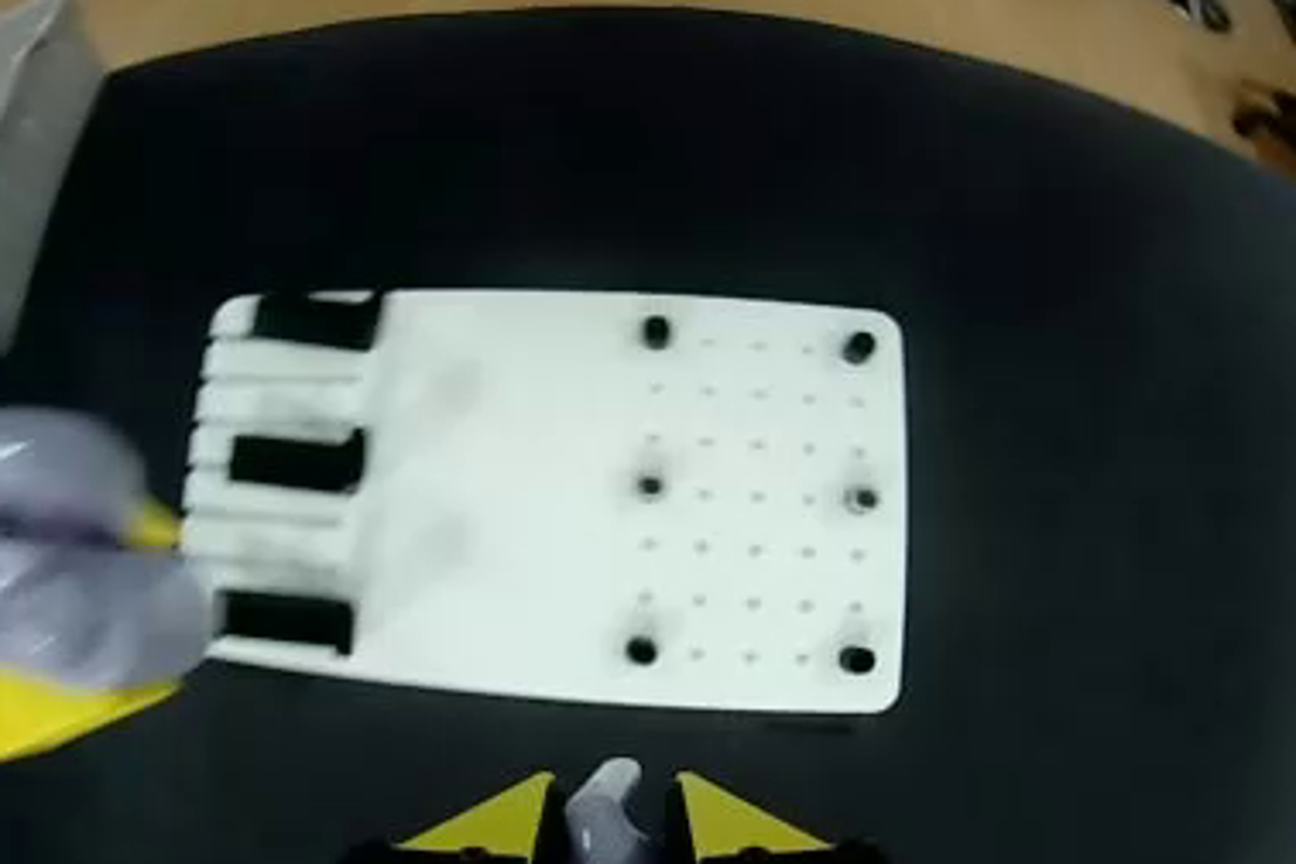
1. For a two-finger grasp, how wide is the white perforated board?
~158 millimetres
2. Guess how far the white perforated board is from the lens.
~269 millimetres
